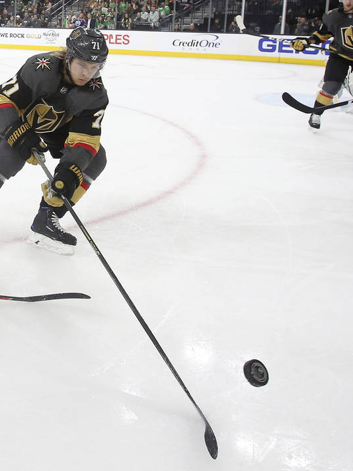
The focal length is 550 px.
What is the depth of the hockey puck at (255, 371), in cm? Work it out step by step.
Edges: (255, 359), (255, 387)
Actual span: about 6.8 cm
Span in the image = 387 - 359 = 28 px
Depth = focal length * actual span / span in the image = 550 * 6.8 / 28 = 133.6 cm
